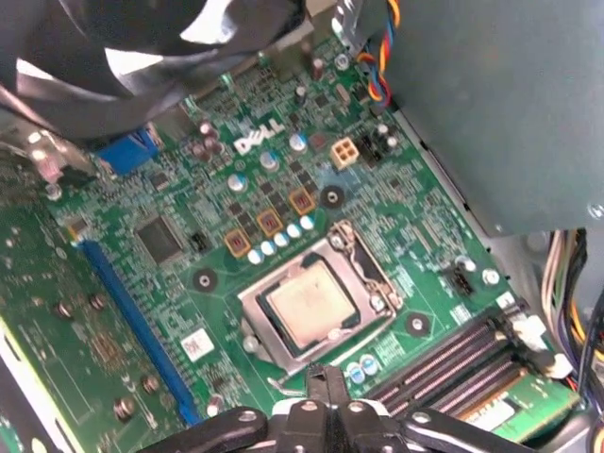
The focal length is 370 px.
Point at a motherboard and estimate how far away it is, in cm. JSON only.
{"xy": [288, 238], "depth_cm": 18.5}
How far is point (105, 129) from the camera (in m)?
0.127
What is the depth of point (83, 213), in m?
0.187
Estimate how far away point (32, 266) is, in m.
0.136
